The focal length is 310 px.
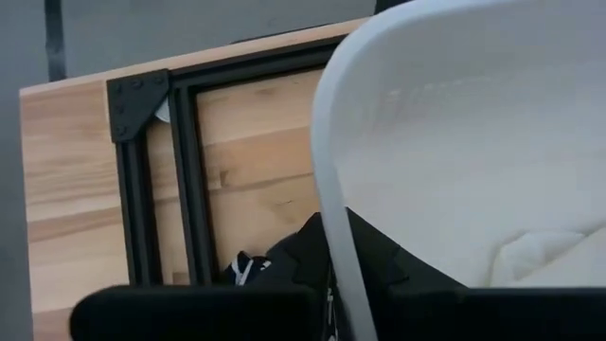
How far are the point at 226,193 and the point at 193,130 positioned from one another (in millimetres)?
69

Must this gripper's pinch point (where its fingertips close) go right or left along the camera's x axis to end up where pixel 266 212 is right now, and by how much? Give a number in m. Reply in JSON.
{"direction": "left", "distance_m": 0.047}

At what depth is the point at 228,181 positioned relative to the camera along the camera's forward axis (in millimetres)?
300

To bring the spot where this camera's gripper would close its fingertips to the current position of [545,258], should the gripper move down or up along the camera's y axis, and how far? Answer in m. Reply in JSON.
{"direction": "down", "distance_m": 0.037}

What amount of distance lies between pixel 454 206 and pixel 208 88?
0.249 meters

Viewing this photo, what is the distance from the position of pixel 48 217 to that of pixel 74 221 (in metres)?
0.029

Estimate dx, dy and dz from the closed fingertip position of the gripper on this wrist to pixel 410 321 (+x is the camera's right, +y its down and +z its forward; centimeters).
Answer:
(0.7, 0.5, -6.1)

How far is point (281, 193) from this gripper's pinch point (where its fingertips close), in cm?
18.7

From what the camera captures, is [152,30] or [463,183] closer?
[463,183]

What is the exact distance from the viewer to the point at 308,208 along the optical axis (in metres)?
0.290

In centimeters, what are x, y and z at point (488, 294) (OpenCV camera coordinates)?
(2.1, 1.4, 3.4)

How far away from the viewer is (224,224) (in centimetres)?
29.6

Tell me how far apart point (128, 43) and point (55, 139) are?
1.207 metres

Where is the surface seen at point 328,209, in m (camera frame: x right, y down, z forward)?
(0.006, 0.010, 0.086)

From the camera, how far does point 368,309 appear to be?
6.9cm

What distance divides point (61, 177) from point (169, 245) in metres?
0.147

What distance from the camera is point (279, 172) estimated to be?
29.6 cm

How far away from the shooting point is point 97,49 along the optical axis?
1.311 m

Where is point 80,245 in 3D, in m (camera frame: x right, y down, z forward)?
(-0.234, 0.075, 0.315)

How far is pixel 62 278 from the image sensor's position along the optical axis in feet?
1.027

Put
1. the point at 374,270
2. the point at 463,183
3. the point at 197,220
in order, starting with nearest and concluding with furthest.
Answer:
the point at 374,270 < the point at 463,183 < the point at 197,220

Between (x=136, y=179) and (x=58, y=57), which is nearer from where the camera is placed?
(x=136, y=179)

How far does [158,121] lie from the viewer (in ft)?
1.016

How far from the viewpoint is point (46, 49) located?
4.376 ft

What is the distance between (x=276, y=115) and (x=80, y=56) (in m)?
1.462

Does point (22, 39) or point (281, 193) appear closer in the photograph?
point (281, 193)

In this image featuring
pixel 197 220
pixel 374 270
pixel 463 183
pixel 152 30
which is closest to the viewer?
pixel 374 270
